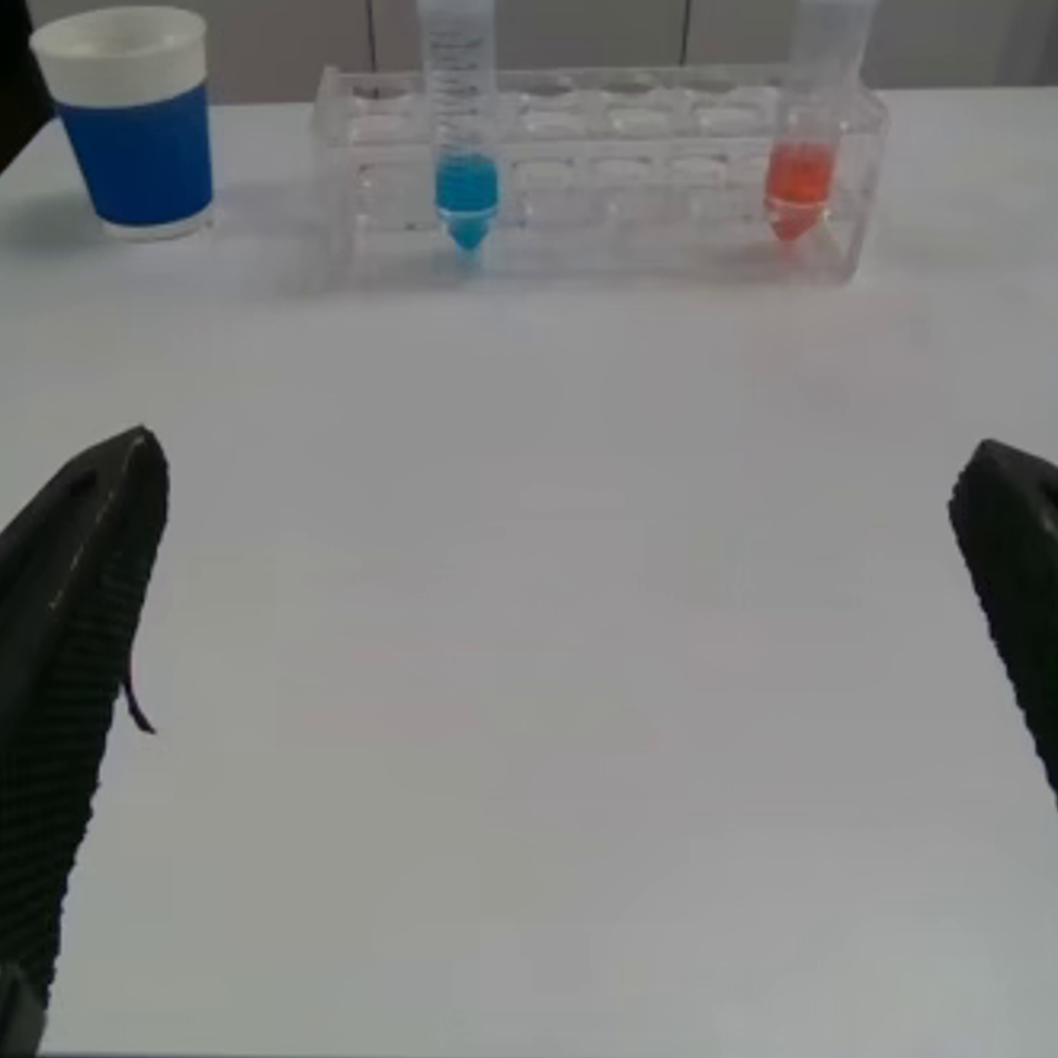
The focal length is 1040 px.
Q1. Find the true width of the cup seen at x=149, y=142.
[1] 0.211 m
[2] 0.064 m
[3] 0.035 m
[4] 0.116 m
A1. [2] 0.064 m

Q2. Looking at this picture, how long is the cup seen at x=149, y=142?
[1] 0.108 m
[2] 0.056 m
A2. [1] 0.108 m

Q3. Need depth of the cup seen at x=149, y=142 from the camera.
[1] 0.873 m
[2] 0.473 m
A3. [2] 0.473 m

